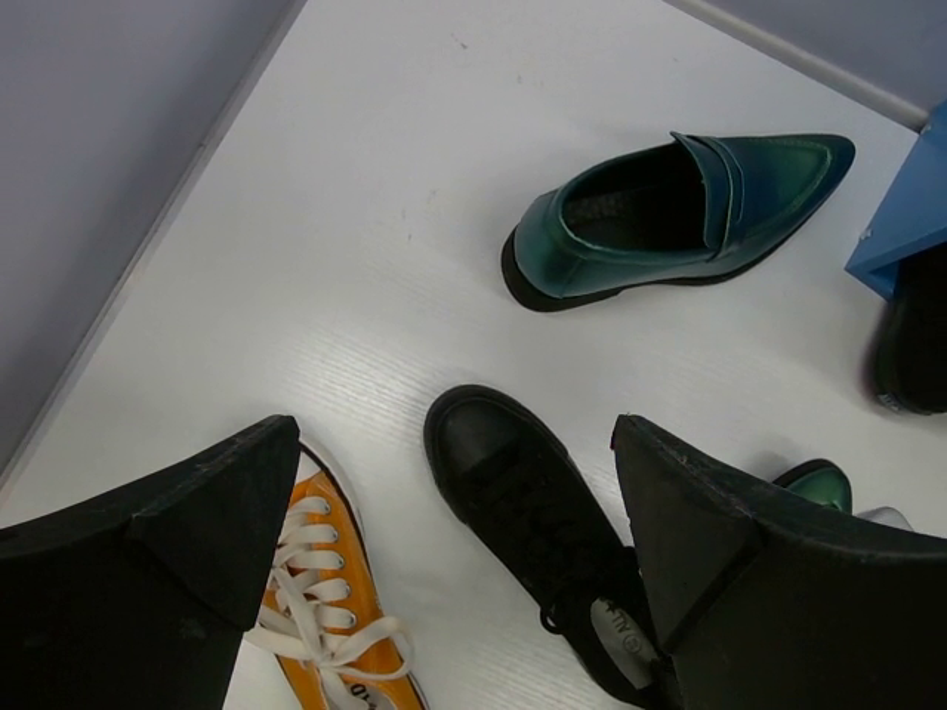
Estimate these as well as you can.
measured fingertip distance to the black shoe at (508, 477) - 23.6 cm.
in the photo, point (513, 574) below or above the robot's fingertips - Below.
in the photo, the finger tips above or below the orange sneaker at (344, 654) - Above.
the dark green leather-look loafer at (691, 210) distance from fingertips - 32.8 cm.
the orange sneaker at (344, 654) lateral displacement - 6.9 cm left.
